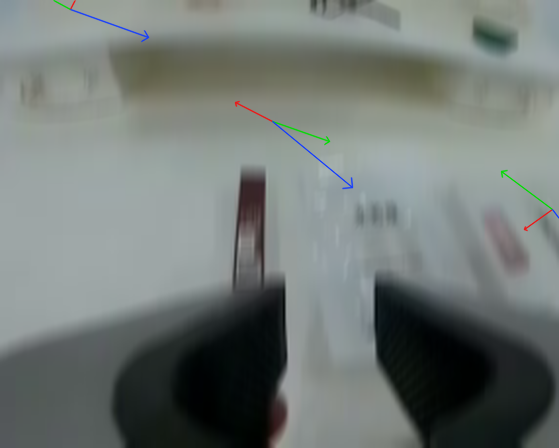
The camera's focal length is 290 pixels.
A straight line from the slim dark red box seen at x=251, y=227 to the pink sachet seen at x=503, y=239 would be 19.3 centimeters long.
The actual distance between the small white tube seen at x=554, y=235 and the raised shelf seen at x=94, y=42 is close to 45.7 centimeters.
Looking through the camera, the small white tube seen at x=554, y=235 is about 21.0 centimeters away.
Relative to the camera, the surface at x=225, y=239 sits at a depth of 21.7 centimeters.
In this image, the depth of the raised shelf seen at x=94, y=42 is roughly 21.4 centimeters.
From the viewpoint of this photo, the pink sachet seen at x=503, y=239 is 19.9 centimeters away.
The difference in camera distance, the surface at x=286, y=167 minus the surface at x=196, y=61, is -8.6 centimeters.
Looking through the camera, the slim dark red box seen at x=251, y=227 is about 20.0 centimeters away.
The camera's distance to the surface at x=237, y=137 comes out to 27.2 centimeters.
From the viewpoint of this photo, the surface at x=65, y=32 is 21.5 centimeters away.
